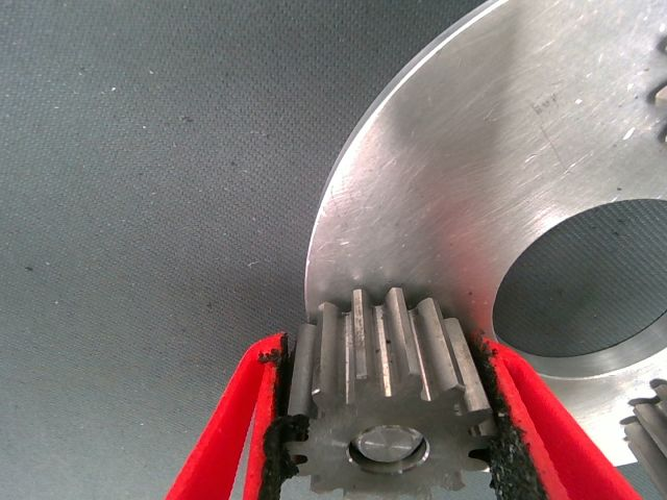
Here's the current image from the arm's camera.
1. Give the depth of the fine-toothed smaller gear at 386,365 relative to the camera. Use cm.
7.6 cm
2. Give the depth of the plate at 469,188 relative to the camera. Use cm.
8.1 cm
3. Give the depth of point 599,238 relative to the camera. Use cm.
9.3 cm
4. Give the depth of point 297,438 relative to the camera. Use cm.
7.8 cm
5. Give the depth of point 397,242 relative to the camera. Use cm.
8.7 cm
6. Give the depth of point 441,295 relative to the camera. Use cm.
9.4 cm
